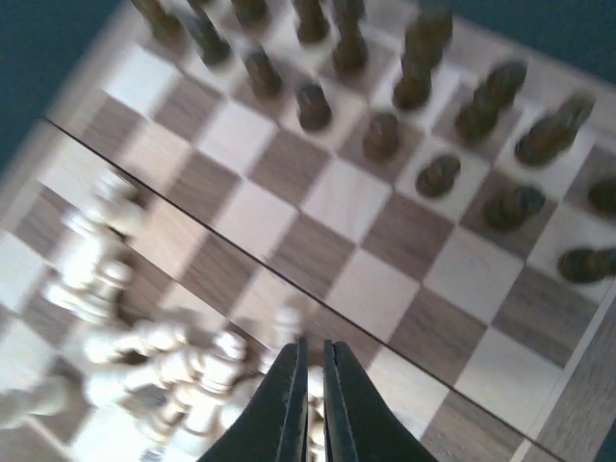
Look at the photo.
**Identify whichever of the point at (96, 408) and the point at (592, 424) lies farther from the camera. Reply in plain English.**
Of the point at (96, 408) and the point at (592, 424), the camera is farther from the point at (96, 408).

**Identify whichever of the point at (64, 240) and the point at (55, 74) lies farther from the camera. Reply in plain English.**
Of the point at (64, 240) and the point at (55, 74), the camera is farther from the point at (55, 74).

**How far back from the lens is the point at (130, 333), in cm? Reply in plain English.**
The camera sees the point at (130, 333) at a depth of 16.0 cm.

**How far does the camera sit from the point at (506, 136), in cm? Reply in plain English.**
The camera sees the point at (506, 136) at a depth of 16.1 cm.

**What is the distance between the camera and the point at (328, 87), in cm? Reply in plain English.**
In this image, the depth of the point at (328, 87) is roughly 17.7 cm.

